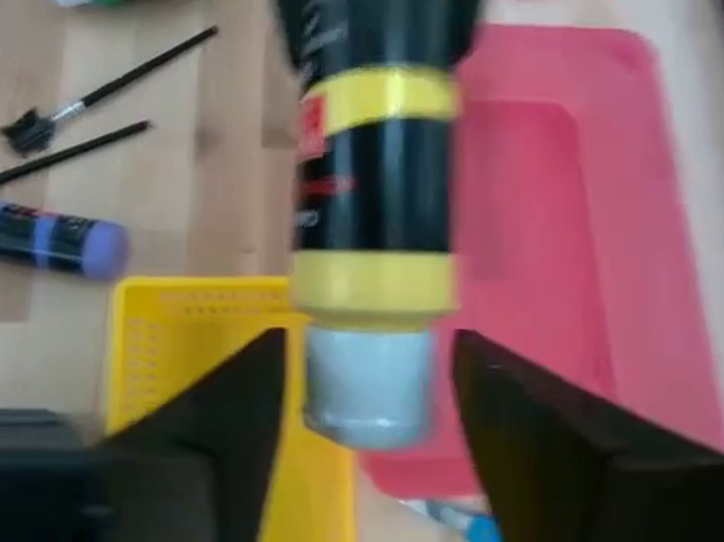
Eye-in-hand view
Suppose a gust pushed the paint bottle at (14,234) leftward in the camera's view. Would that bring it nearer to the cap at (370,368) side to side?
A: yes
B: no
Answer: B
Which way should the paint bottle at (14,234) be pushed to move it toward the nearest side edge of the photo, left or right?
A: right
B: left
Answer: B
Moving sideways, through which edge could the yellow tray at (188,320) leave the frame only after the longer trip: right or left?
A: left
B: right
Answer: B
